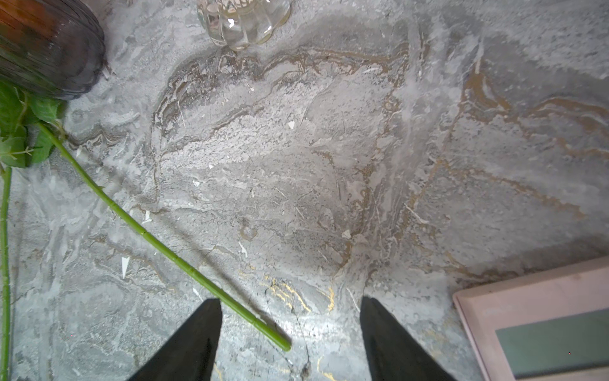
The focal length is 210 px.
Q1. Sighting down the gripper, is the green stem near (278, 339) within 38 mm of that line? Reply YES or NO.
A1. NO

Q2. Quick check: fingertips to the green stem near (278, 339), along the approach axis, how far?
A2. 0.028 m

